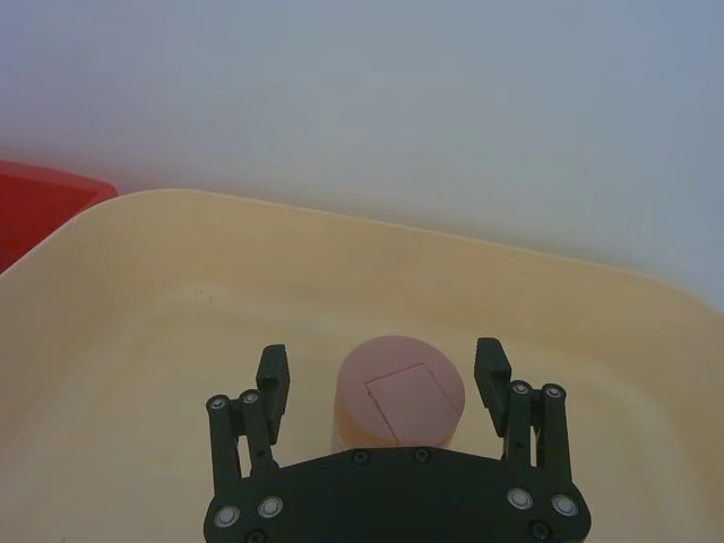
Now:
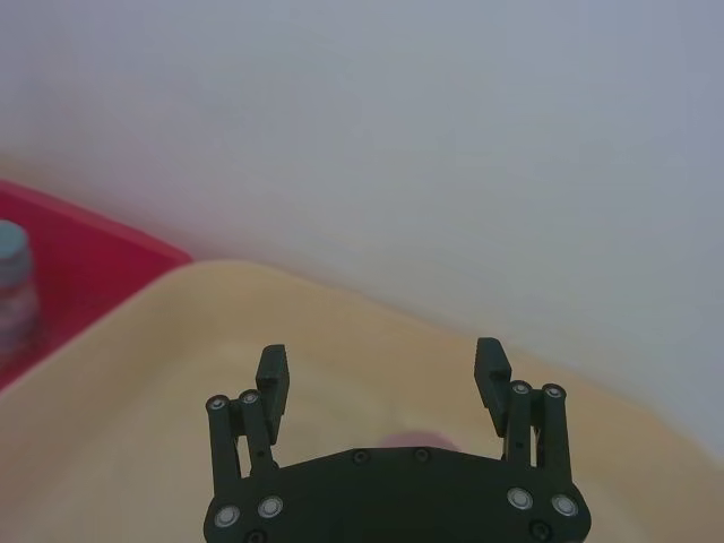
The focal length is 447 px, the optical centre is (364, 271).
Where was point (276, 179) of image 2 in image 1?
[182, 72]
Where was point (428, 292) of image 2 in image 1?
[380, 170]
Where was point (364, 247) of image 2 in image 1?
[300, 132]
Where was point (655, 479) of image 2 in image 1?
[648, 318]
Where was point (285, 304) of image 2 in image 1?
[224, 214]
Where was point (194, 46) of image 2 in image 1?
out of view
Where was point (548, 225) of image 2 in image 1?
[499, 57]
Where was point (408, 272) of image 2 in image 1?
[354, 151]
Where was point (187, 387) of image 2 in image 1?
[140, 325]
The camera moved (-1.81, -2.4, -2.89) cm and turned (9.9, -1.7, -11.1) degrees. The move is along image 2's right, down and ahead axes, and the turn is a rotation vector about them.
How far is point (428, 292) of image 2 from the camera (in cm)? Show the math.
Same point in image 1: (380, 170)
Lens distortion: small
Corrected for the turn = (380, 170) rotated by (-9.9, 1.7, 11.1) degrees = (404, 254)
Disparity in y = 254 - 292 = -38 px
Pixels from centre = 254 - 271 = -17 px
Depth = (focal length * move down - pixels from centre * move ahead) / disparity = (447 * (-2.4) - (-17) * (-2.89)) / (-38) = (-1072.8 - 49.13) / (-38) = -1121.93 / (-38) = 29.5 cm
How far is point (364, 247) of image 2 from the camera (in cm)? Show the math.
Same point in image 1: (300, 132)
Lens distortion: small
Corrected for the turn = (300, 132) rotated by (-9.9, 1.7, 11.1) degrees = (335, 205)
Disparity in y = 205 - 247 = -42 px
Pixels from centre = 205 - 271 = -66 px
Depth = (focal length * move down - pixels from centre * move ahead) / disparity = (447 * (-2.4) - (-66) * (-2.89)) / (-42) = (-1072.8 - 190.74) / (-42) = -1263.54 / (-42) = 30.1 cm
